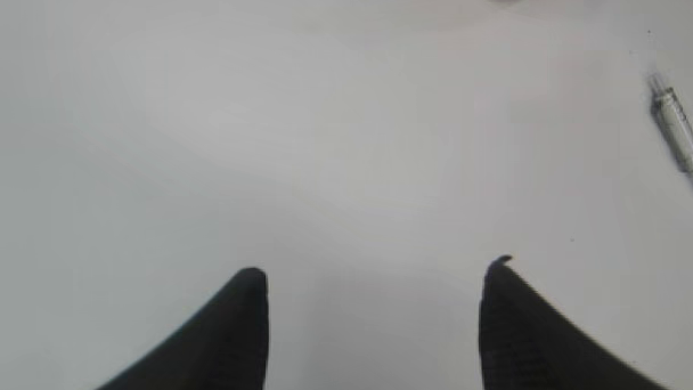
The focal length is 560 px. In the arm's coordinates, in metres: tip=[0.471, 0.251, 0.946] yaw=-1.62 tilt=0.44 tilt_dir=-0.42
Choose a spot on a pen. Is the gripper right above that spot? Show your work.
Pen: at (667, 110)
Where the gripper would land: (314, 230)
Gap right in the image ≈ 0.201 m
Gap up in the image ≈ 0.069 m
Image right, in the arm's axes = (cos(yaw), sin(yaw)) = (cos(-1.62), sin(-1.62)) = (-0.049, -0.999)
Image up, in the arm's axes = (-sin(yaw), cos(yaw)) = (0.999, -0.049)
Move = gap right × image right + gap up × image up = 0.201 × (-0.049, -0.999) + 0.069 × (0.999, -0.049) = (0.059, -0.204) m
Goal = tip + move = (0.471, 0.251) + (0.059, -0.204) = (0.530, 0.047) m
Distance to move = √(0.059² + (-0.204)²) = 0.212 m
Lined up (within 0.02 m)? 0.212 ≥ 0.02, so no
